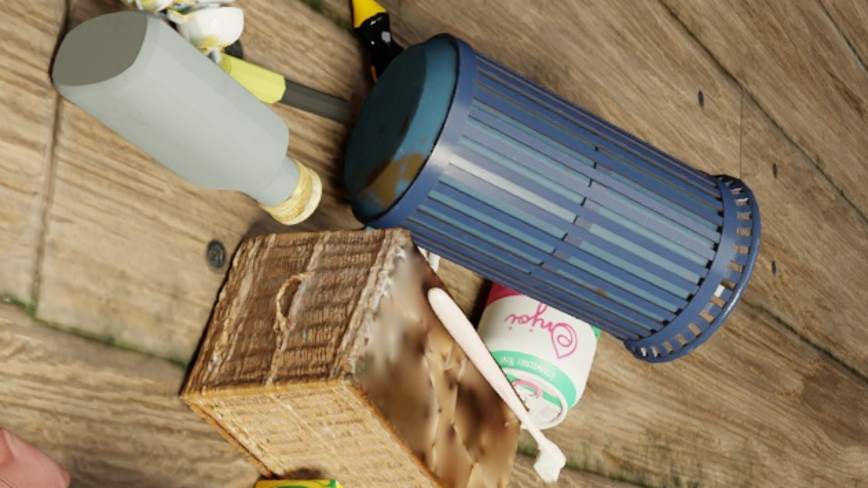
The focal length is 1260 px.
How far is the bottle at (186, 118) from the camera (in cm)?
67.0
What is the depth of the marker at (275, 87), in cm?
76.8
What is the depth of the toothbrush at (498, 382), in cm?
74.0
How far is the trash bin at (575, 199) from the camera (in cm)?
82.8
